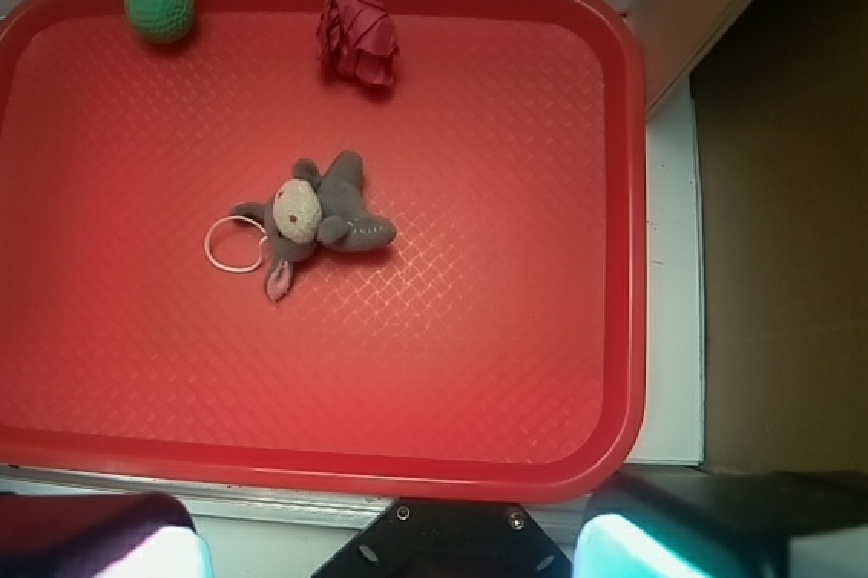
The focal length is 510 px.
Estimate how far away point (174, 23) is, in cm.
29.4
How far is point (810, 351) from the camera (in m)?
0.229
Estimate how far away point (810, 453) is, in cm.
22.9
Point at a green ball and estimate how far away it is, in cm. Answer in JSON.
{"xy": [160, 3], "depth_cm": 28.4}
